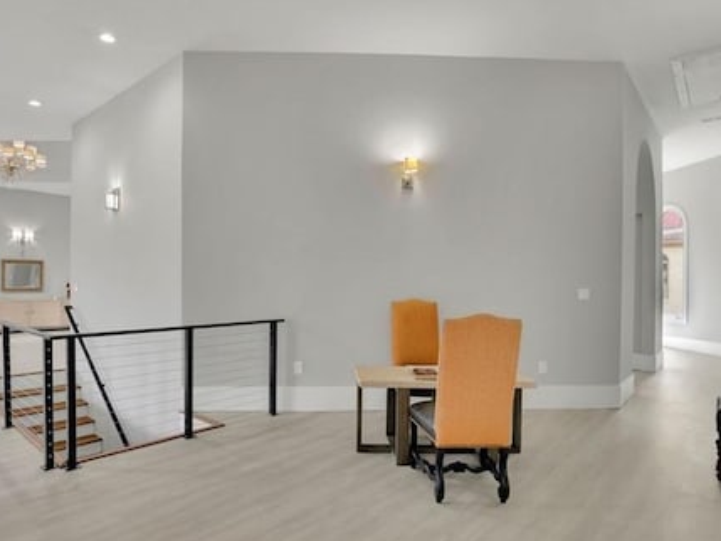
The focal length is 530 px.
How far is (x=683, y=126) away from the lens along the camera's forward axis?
7418 mm

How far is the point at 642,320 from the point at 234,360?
6.00 m

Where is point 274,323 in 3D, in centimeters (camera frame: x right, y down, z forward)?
(-78, 48, 470)

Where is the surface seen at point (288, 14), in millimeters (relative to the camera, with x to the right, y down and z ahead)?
(-584, -2024, 4200)

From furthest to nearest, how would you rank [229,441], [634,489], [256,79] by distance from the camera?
[256,79], [229,441], [634,489]

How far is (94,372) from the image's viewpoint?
5836mm

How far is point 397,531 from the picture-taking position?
8.74 feet

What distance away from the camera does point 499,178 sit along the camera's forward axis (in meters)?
5.24

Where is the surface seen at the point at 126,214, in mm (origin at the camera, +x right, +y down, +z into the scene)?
(-2603, -622, 5676)

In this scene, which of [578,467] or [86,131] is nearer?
[578,467]

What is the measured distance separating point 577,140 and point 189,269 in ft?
12.9

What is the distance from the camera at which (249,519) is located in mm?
2719

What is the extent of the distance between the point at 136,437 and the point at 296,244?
2.90 meters

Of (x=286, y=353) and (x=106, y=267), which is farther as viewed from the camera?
(x=106, y=267)

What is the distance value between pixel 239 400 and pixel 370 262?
5.92 ft

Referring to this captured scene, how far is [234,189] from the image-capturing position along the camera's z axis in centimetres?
490

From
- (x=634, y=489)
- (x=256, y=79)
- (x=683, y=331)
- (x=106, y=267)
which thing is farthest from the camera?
(x=683, y=331)

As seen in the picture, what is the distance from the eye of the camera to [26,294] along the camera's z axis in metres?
11.3

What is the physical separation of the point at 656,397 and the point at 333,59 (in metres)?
4.98

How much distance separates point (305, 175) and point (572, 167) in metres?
2.60

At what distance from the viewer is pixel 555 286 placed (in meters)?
5.31

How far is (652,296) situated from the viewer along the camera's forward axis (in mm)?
7924
